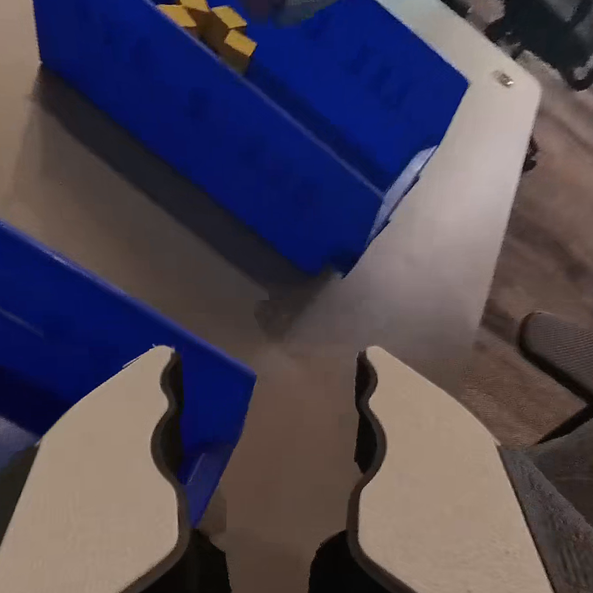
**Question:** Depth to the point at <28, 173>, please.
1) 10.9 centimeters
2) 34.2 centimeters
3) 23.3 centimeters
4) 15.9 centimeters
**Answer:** 2)

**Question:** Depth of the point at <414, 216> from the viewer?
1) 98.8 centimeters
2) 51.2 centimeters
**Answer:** 2)

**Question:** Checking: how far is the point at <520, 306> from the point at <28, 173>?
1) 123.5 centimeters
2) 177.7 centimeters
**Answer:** 2)

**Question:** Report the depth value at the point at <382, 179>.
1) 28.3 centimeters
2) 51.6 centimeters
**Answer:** 2)

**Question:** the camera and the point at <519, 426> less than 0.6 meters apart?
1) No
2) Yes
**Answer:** 1)

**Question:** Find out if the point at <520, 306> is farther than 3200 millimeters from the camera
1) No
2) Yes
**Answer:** 1)

